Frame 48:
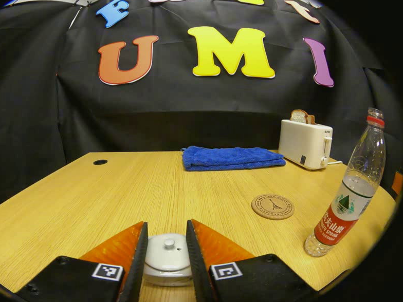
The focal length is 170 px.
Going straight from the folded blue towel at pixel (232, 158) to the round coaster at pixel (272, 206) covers 246 millimetres.
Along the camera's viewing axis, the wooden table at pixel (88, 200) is 260 millimetres out.
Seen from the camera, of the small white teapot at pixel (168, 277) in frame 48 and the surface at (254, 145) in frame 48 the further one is the surface at (254, 145) in frame 48.
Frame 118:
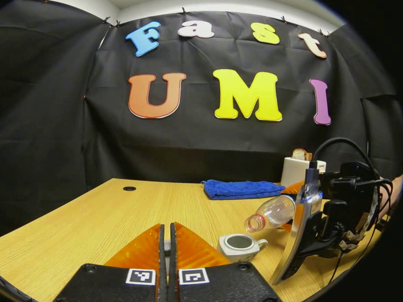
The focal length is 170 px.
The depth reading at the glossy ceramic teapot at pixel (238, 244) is 198 millimetres.
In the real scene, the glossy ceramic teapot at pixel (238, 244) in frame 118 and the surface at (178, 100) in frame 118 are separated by 724 millimetres, point to point.
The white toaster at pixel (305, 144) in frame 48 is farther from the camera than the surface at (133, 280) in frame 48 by 381 millimetres.
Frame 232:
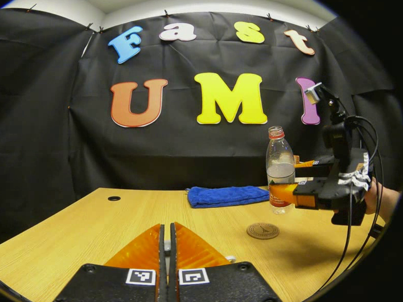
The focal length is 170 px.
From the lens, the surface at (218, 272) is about 63 millimetres away.
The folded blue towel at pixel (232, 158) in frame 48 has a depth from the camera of 497 millimetres.
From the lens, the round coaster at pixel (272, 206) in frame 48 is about 271 millimetres away.
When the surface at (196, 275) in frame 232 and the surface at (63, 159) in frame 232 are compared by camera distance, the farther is the surface at (63, 159) in frame 232.
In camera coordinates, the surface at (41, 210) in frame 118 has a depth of 433 millimetres.
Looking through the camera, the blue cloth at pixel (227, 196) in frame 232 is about 583 millimetres away.
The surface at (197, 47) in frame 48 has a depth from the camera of 559 millimetres.
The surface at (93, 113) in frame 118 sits 733 millimetres from the camera.
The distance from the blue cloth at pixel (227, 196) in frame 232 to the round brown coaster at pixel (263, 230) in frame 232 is 244 millimetres.
